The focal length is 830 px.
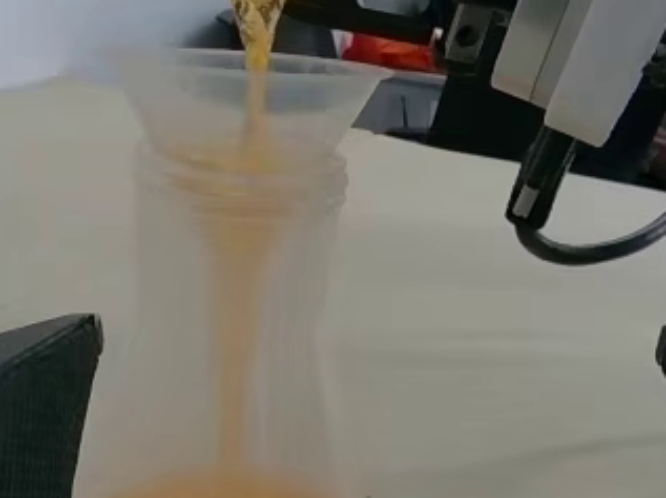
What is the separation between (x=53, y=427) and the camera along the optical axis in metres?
0.083

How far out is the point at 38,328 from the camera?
92mm

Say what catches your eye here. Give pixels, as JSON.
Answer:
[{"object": "thin orange stream", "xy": [257, 9]}]

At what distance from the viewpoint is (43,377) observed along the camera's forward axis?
0.266 ft

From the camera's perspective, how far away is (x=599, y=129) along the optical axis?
18.0 cm

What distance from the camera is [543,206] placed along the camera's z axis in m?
0.216

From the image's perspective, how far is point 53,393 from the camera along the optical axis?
0.276 ft

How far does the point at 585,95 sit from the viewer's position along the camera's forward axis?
17.6 cm
